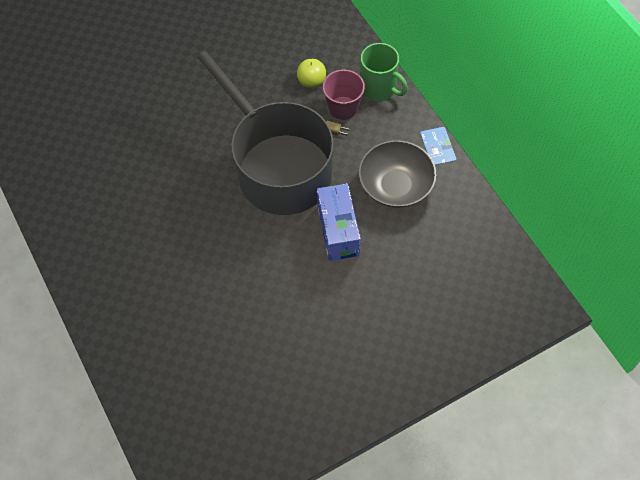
Prompt: Looking at this photo, what's the depth of the box at (338, 222)?
Response: 1.80 meters, roughly.

Prompt: Guess how far the pot at (278, 151) is from the lens.
Response: Close to 1.96 meters.

Prompt: How far away from the viewer does the bowl at (397, 173) sit?
Response: The bowl at (397, 173) sits about 1.93 meters away.

Prompt: Distance from camera: which is greater, the mug at (381, 81) or the spot at (29, 429)?
Response: I'd go with the spot at (29, 429).

